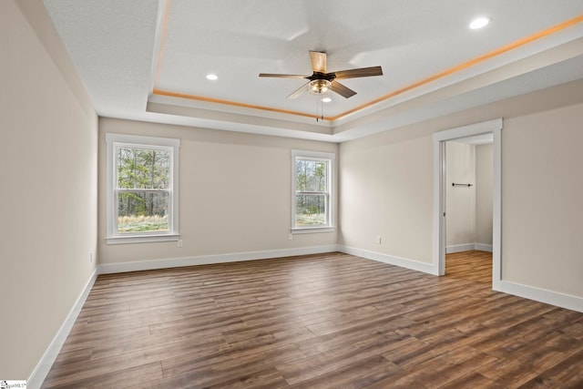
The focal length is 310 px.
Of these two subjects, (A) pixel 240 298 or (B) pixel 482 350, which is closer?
(B) pixel 482 350

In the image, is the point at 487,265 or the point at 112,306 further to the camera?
the point at 487,265

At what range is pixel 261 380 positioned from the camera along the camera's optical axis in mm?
1967

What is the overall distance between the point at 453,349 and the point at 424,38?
2.78 m

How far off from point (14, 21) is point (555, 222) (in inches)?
191

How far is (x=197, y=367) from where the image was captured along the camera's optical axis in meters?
2.12

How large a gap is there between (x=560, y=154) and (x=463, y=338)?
237cm

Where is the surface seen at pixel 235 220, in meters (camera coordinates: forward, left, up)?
(5.75, 1.04, -0.49)

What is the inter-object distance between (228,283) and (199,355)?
193 cm

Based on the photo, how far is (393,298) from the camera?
3.61m

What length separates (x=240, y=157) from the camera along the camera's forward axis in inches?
228

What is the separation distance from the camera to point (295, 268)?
5.15 meters

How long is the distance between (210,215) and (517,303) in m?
4.55

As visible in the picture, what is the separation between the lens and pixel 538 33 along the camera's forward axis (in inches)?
115

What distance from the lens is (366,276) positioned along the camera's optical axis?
461cm

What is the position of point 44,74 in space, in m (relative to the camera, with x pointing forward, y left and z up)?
(2.10, 1.67, 0.81)

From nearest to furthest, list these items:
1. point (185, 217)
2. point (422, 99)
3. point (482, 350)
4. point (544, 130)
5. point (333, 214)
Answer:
1. point (482, 350)
2. point (544, 130)
3. point (422, 99)
4. point (185, 217)
5. point (333, 214)

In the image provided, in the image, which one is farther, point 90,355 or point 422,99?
point 422,99

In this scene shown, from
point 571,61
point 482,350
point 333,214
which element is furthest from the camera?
point 333,214

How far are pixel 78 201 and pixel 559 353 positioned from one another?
14.7 ft

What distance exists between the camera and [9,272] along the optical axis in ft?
5.20

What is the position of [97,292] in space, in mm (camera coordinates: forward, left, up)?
(3752, 2350, -1189)

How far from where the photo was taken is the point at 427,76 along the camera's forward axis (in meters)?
3.96
